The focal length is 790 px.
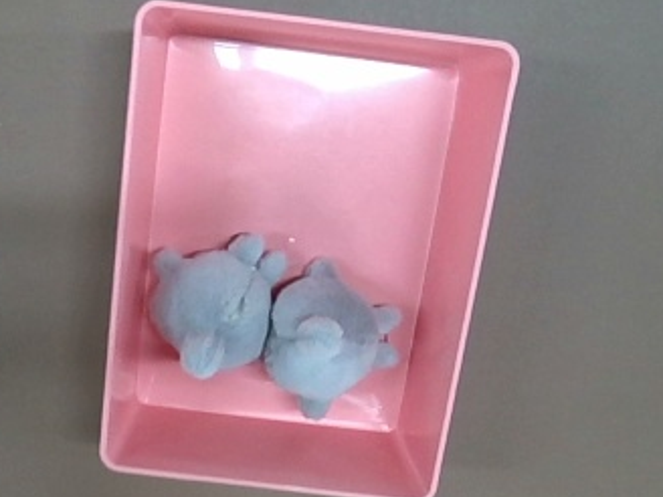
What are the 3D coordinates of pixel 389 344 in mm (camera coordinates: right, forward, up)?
(45, 639, -78)

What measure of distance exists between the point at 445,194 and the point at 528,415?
0.203m

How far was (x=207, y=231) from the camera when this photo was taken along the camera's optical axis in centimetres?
60.9

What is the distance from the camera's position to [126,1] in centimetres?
56.5

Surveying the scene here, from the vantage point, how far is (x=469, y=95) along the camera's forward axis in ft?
1.907

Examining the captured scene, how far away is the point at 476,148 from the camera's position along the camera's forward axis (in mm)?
558

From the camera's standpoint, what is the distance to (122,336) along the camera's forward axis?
1.816 ft

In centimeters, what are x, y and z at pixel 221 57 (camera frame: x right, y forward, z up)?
(-8.2, 58.1, 14.1)

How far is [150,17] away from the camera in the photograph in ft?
1.634

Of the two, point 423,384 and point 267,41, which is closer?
point 267,41

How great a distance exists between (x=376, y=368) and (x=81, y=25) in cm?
35.2

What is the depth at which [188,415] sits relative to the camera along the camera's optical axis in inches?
24.94

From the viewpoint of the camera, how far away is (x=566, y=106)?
2.008 feet

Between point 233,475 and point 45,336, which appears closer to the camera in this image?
point 233,475

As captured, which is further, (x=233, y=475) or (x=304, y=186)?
(x=304, y=186)

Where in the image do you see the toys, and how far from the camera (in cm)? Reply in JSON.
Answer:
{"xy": [269, 330], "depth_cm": 59.2}

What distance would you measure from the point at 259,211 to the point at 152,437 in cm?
19.5

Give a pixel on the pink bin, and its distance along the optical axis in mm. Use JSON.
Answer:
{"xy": [279, 477], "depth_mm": 570}

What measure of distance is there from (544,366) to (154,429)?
0.319 meters
